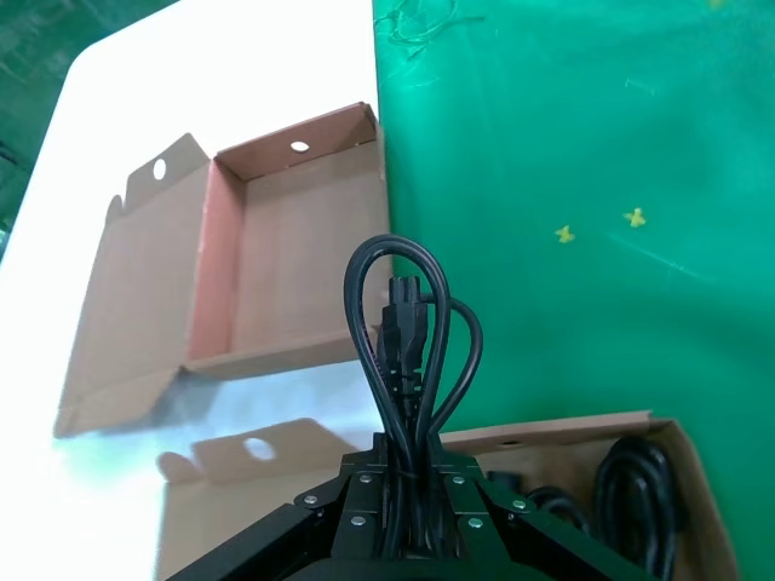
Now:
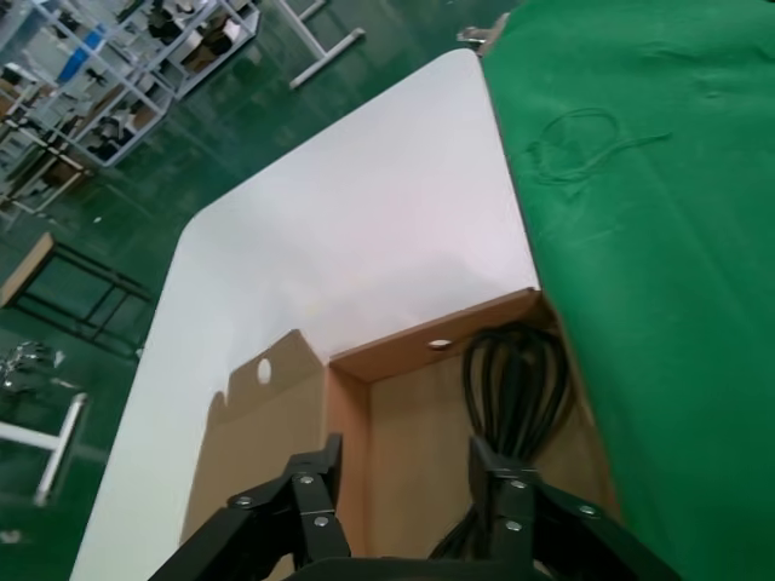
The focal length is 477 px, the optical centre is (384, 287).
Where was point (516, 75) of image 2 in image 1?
out of view
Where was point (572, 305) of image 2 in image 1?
[396, 128]
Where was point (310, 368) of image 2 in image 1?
[199, 163]
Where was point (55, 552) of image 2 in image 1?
out of view
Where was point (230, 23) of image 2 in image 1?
out of view
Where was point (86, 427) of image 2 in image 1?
out of view
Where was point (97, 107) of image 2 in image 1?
out of view
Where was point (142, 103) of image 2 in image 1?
out of view
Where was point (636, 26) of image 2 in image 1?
out of view
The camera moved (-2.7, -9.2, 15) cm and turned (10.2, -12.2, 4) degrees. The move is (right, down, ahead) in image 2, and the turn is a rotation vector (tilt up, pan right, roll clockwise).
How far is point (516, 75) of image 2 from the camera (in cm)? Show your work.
Match in image 1: out of view, so can't triangulate
Estimated depth ~ 53.8 cm
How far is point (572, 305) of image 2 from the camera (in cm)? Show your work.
Match in image 1: (396, 128)
Lens distortion: small
Corrected for the turn = (396, 128) rotated by (-10.2, 12.2, -4) degrees = (489, 211)
Parallax in y = 211 - 305 = -94 px
Pixels from centre = 211 - 287 = -76 px
Depth = (focal length * move down - pixels from centre * move ahead) / parallax = (477 * (-9.2) - (-76) * 15) / (-94) = (-4388.4 - (-1140)) / (-94) = -3248.4 / (-94) = 34.6 cm
